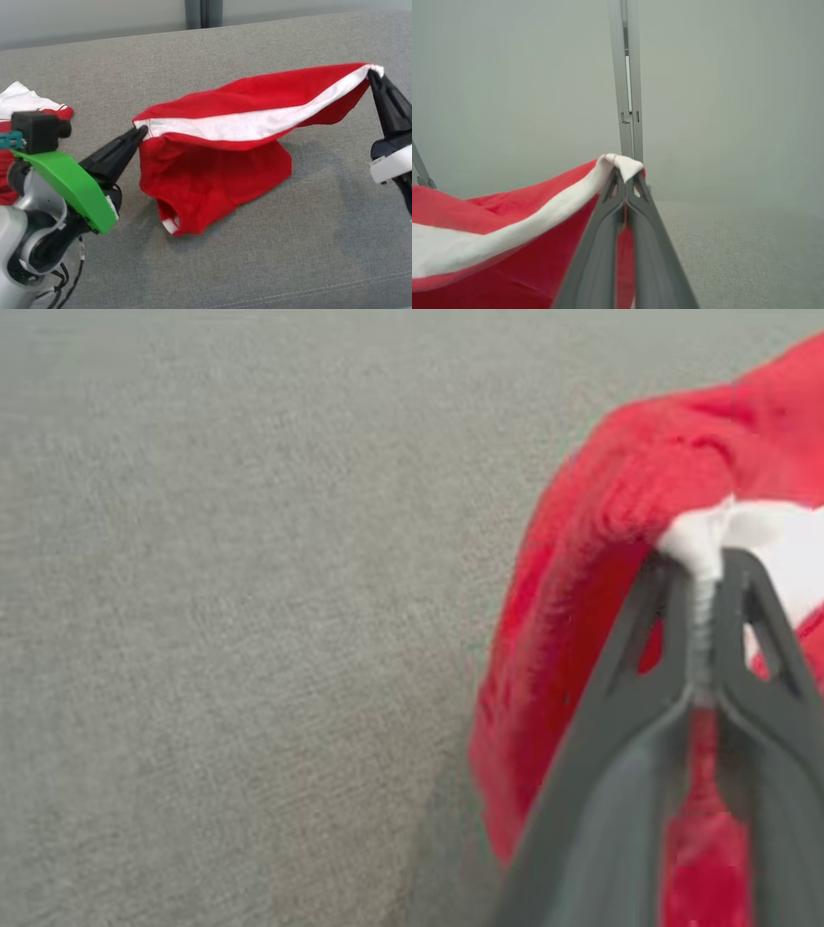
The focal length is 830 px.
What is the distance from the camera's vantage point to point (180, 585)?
0.949ft

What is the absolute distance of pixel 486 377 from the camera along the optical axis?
378 millimetres

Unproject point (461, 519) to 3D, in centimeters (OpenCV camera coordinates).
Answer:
(1.8, -3.8, 32.5)

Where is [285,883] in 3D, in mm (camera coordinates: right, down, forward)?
(-31, 70, 246)

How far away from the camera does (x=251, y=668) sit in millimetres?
277

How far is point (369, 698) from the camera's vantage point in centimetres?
27.8

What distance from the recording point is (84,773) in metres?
0.25

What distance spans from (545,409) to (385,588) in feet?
0.43

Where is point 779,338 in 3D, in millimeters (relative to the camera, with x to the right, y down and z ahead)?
(221, -174, 466)

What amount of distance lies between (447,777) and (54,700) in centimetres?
10.8

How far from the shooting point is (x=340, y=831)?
0.26 metres

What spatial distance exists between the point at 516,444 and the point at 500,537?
56mm

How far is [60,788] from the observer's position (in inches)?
9.85

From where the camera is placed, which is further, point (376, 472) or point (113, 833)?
point (376, 472)

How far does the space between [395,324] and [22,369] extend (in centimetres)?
14.4

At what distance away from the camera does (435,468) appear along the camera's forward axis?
13.28 inches

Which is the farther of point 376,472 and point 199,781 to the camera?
point 376,472

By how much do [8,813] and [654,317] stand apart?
0.37 meters

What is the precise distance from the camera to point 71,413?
0.33 metres

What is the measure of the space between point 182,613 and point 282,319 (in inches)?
6.16
